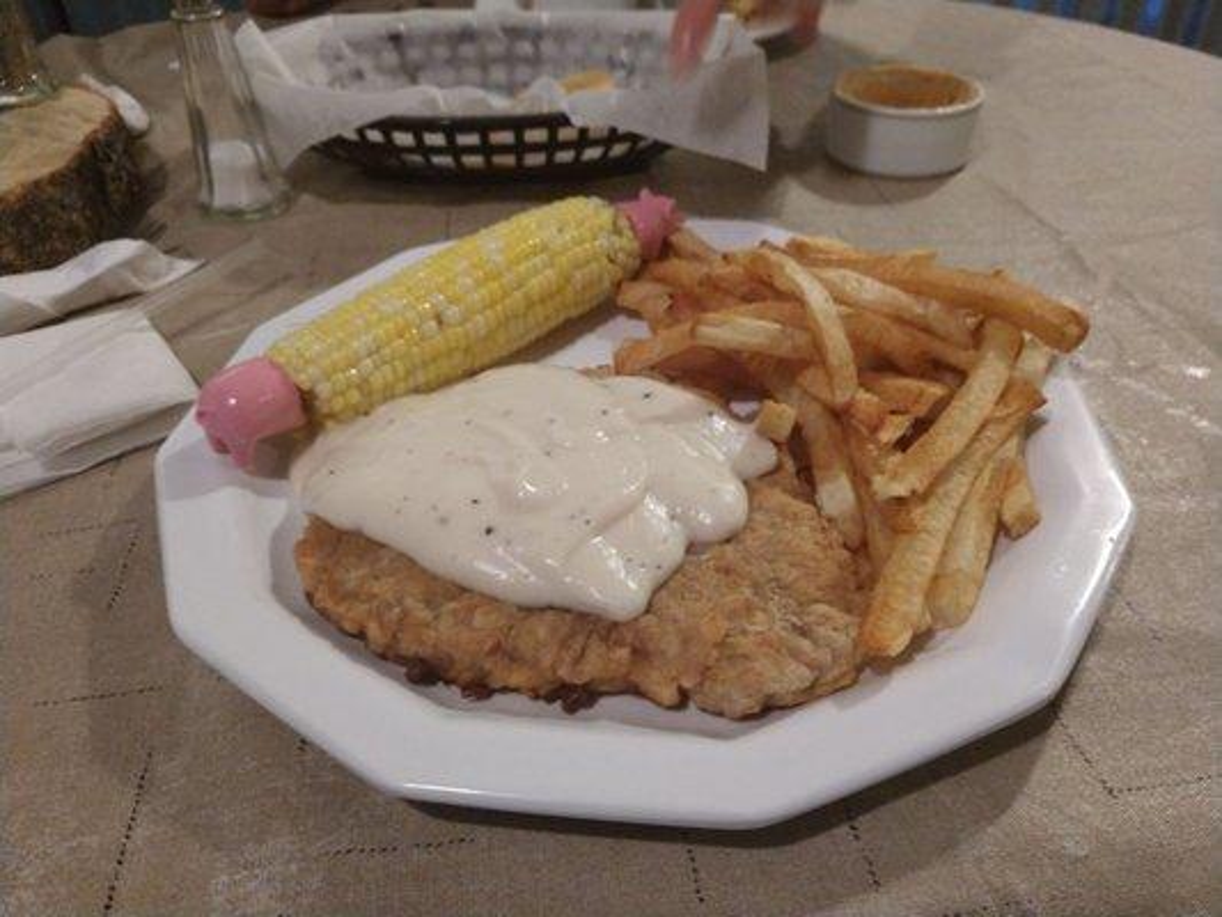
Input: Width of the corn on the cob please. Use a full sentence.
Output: To grasp the corn on the cob, the gripper must open about 0.044 meters.
